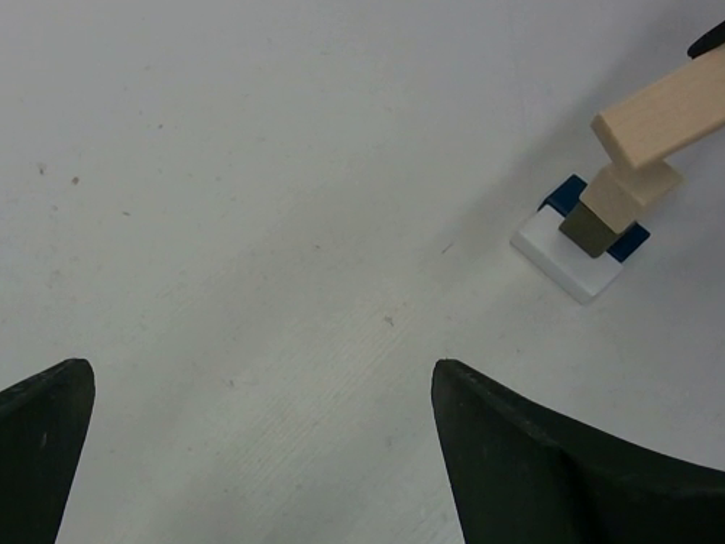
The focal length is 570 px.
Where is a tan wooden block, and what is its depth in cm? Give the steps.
Position in the image: (685, 107)
Endpoints: (663, 80), (697, 141)
Size in the image = sqrt((697 - 663)^2 + (141 - 80)^2) = 70 px
True size ≈ 3.0 cm
Distance from the camera = focal length * true size / size in the image = 570 * 3.0 / 70 = 24.4 cm
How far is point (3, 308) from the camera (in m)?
0.353
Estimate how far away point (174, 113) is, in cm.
40.7
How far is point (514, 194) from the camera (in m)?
0.374
